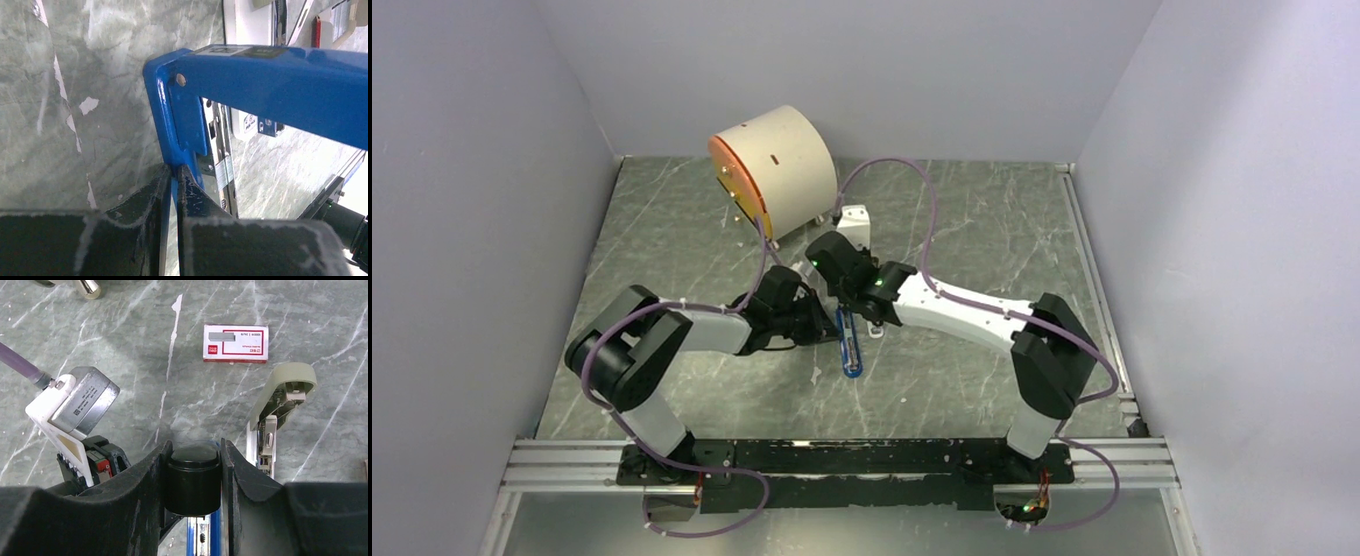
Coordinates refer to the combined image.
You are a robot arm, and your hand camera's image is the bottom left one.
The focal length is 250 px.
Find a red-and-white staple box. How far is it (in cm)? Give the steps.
Pixel: (235, 344)
Edges: (203, 343), (268, 344)
Size in the image = sqrt((268 - 203)^2 + (344 - 343)^2) = 65 px
Real size: about 6.8 cm
Depth = focal length * real size / size in the image = 250 * 6.8 / 65 = 26.2 cm
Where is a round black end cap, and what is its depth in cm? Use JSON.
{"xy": [193, 479], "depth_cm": 11.9}
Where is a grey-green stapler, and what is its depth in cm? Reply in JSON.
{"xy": [283, 392], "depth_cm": 17.3}
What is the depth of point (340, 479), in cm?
26.7
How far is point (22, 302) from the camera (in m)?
0.29
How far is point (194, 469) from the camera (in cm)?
12.0
